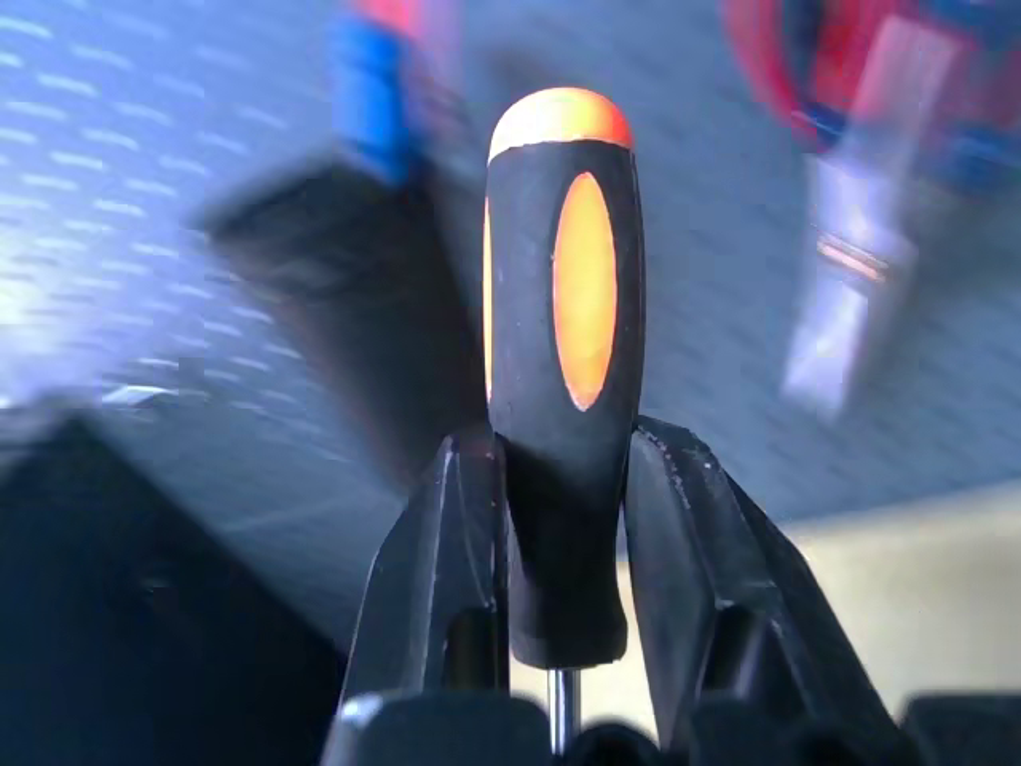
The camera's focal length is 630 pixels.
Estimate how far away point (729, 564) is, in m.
0.068
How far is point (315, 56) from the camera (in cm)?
22.9
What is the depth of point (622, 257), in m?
0.089
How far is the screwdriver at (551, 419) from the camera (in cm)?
9.2
